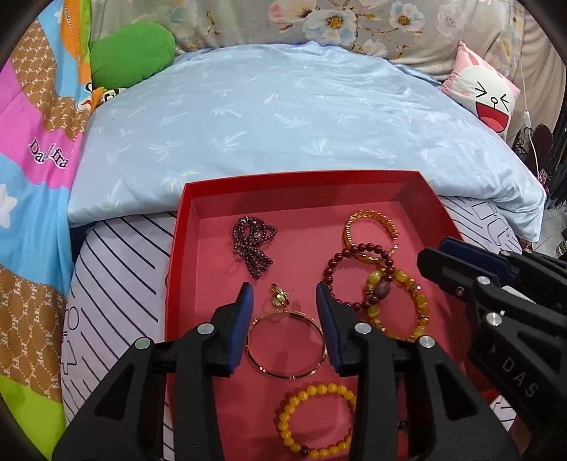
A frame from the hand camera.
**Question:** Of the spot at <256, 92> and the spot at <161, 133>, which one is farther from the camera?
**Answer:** It's the spot at <256, 92>.

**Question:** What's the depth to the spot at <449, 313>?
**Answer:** Around 15 cm.

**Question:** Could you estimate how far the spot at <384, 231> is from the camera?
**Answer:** 21 cm, roughly.

